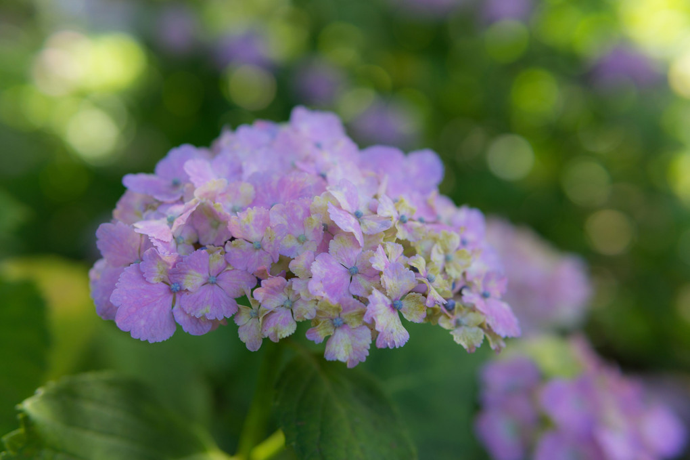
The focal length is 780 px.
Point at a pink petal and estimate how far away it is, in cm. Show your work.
Location: (143, 307)
Edge pixels: (122, 273), (164, 340)
Size in the image = sqrt((164 - 122)**2 + (340 - 273)**2) = 79 px
True size ~ 2.5 cm
Depth = focal length * true size / size in the image = 780 * 2.5 / 79 = 24.7 cm
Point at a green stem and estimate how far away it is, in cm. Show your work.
Location: (260, 402)
Edge pixels: (245, 459), (277, 345)
Size in the image = sqrt((277 - 245)**2 + (459 - 345)**2) = 118 px
True size ~ 4.6 cm
Depth = focal length * true size / size in the image = 780 * 4.6 / 118 = 30.4 cm
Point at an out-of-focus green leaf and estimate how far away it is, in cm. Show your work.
Location: (338, 414)
Edge pixels: (279, 382), (415, 454)
Size in the image = sqrt((415 - 279)**2 + (454 - 382)**2) = 154 px
True size ~ 5.4 cm
Depth = focal length * true size / size in the image = 780 * 5.4 / 154 = 27.4 cm
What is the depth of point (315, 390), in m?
0.28
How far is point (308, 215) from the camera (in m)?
0.25
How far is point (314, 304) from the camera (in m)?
0.24
